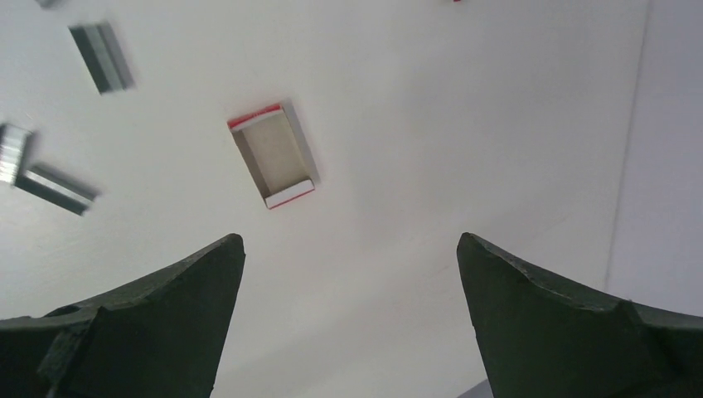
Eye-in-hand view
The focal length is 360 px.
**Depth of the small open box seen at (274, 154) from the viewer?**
About 0.257 metres

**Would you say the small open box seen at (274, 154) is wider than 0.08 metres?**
Nope

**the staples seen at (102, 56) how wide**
About 0.020 metres

